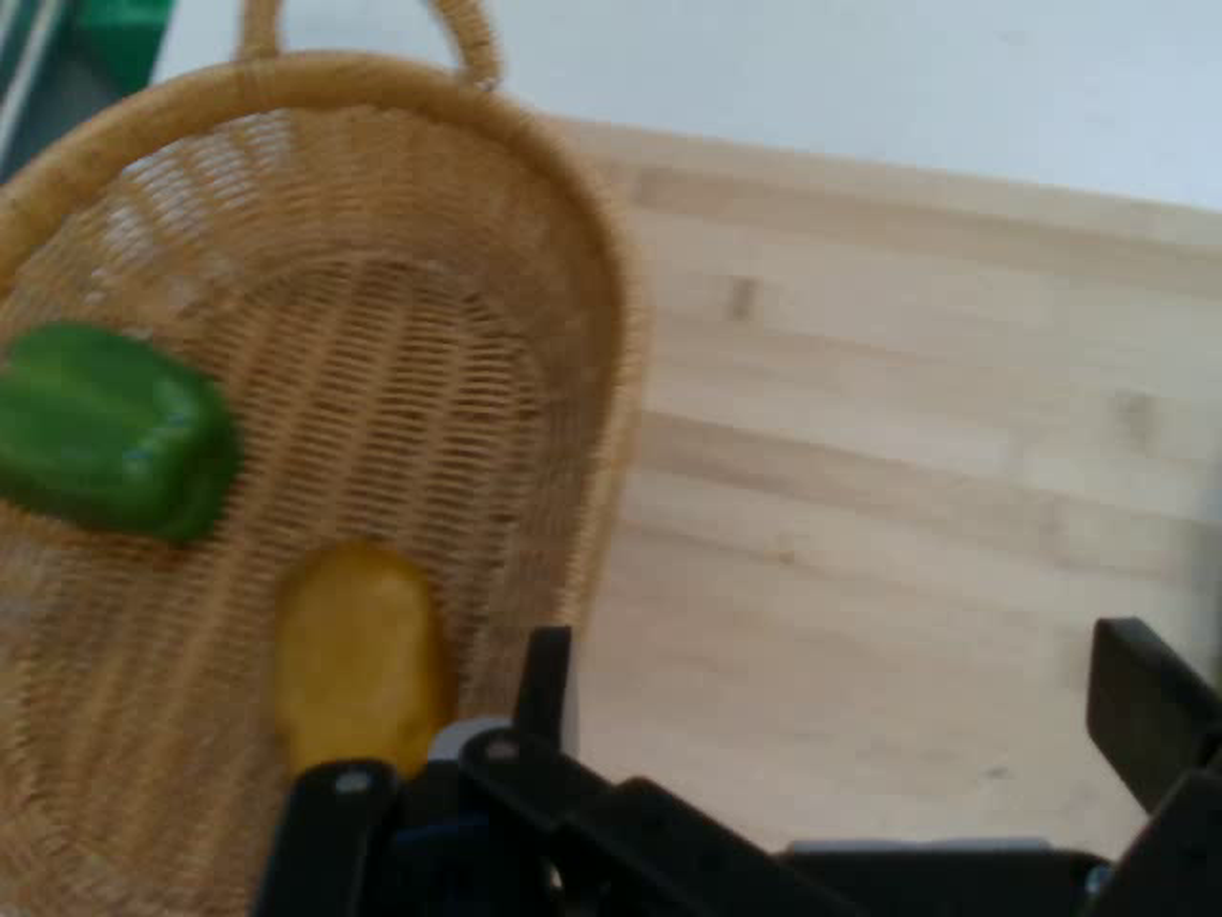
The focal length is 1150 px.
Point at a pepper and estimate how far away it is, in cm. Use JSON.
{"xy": [117, 461], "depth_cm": 38.8}
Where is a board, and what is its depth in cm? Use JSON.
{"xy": [919, 574], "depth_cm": 40.7}
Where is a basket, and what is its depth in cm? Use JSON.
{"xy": [573, 342], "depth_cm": 44.1}
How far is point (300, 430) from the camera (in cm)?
45.4
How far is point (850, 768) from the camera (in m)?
0.379
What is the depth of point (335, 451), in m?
0.448
